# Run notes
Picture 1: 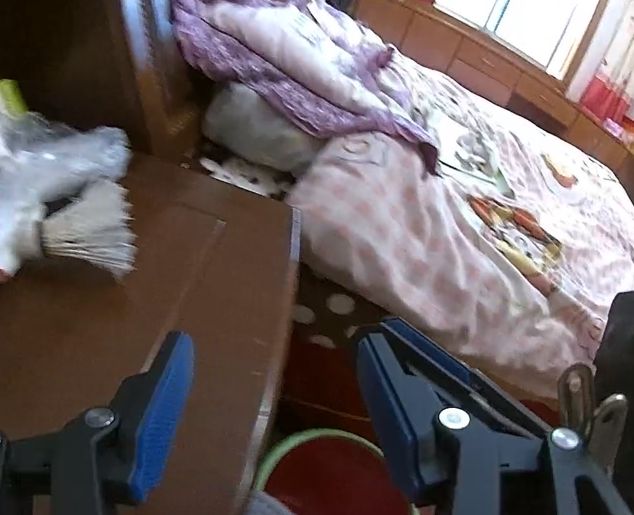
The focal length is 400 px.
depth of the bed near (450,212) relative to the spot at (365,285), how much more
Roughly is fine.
9 cm
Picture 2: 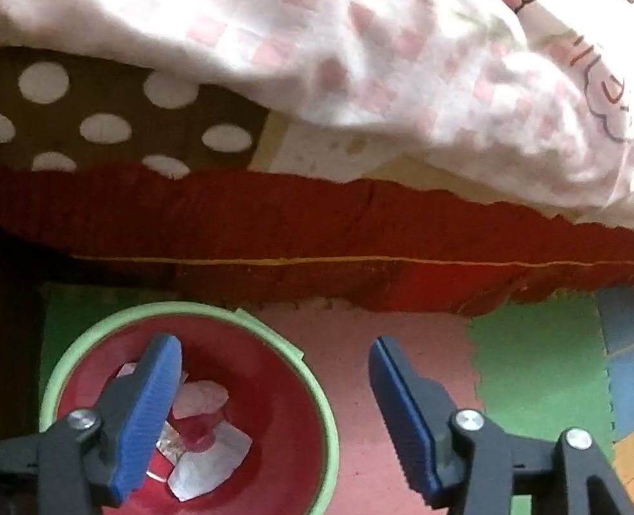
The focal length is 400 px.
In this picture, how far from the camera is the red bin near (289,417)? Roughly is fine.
40 cm
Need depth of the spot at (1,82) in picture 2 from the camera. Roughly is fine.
16 cm
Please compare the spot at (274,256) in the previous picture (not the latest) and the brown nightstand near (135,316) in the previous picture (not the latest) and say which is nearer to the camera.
The brown nightstand near (135,316) in the previous picture (not the latest)
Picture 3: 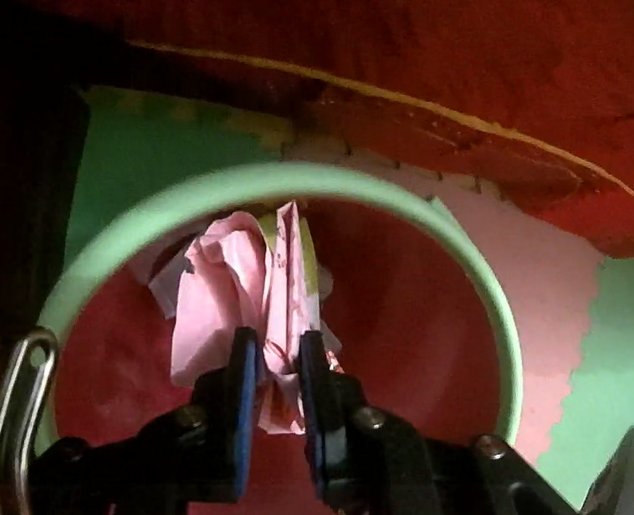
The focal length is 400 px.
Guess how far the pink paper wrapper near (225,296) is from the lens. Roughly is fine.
14 cm
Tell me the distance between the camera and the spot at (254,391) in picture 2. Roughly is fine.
46 cm
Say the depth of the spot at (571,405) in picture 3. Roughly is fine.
55 cm
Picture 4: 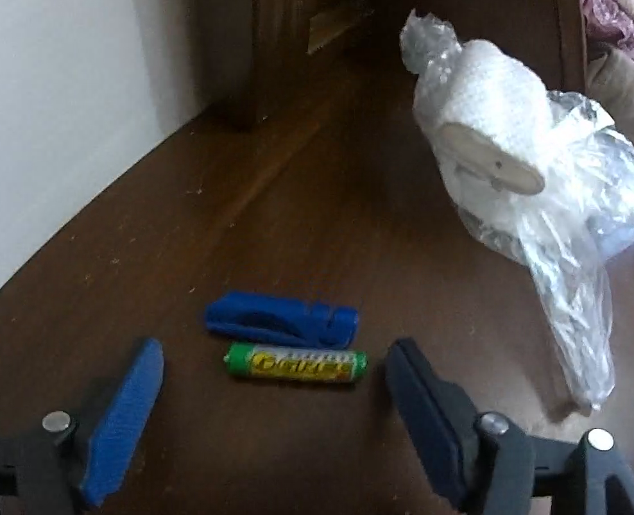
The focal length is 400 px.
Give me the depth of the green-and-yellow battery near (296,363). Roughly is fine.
12 cm
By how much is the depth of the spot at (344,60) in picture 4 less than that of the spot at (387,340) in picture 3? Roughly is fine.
7 cm
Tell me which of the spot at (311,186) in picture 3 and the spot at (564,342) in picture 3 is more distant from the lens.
The spot at (564,342) in picture 3
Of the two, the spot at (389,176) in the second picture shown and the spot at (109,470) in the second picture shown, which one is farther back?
The spot at (389,176) in the second picture shown
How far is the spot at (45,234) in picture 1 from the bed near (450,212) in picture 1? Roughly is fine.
49 cm
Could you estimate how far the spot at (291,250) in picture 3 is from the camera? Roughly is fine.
14 cm
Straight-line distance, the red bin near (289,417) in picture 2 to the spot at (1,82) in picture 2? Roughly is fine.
39 cm
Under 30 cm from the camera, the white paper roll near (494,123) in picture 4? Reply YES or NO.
YES
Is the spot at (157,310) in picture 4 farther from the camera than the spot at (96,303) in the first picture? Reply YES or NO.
NO
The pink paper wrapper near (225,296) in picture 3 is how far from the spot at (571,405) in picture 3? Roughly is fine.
69 cm
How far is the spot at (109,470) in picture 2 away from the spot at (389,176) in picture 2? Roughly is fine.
29 cm
